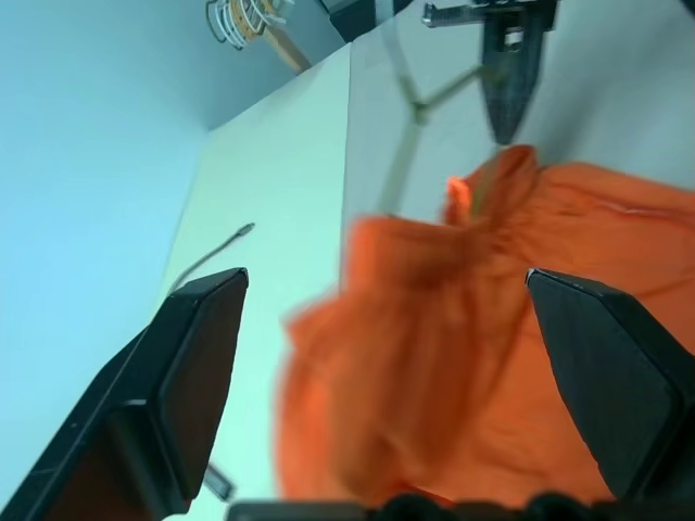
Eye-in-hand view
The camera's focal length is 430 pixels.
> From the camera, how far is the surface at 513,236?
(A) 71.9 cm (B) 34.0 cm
(B) 34.0 cm
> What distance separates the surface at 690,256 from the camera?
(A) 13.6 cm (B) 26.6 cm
(B) 26.6 cm
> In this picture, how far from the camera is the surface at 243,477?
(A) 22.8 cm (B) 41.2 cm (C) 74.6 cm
(B) 41.2 cm
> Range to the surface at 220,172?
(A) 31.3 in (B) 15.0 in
(A) 31.3 in
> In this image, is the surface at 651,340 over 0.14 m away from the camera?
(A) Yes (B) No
(B) No
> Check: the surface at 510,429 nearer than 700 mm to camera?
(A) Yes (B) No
(A) Yes
